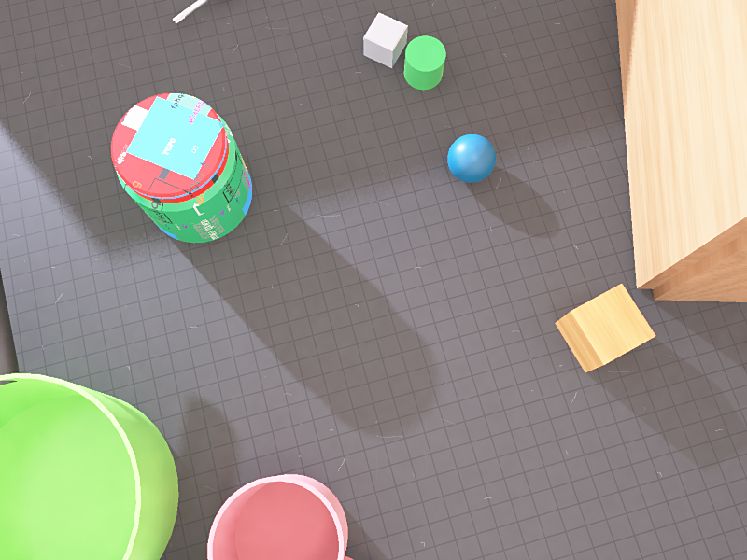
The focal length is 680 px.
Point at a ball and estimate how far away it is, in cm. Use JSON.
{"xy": [472, 158], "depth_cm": 54.8}
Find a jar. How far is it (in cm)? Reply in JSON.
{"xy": [182, 167], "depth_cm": 48.0}
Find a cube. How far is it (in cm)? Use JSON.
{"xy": [385, 40], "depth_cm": 58.7}
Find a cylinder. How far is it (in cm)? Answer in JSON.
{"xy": [424, 63], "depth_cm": 58.0}
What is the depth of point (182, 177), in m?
0.478
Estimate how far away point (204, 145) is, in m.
0.484
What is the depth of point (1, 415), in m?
0.512
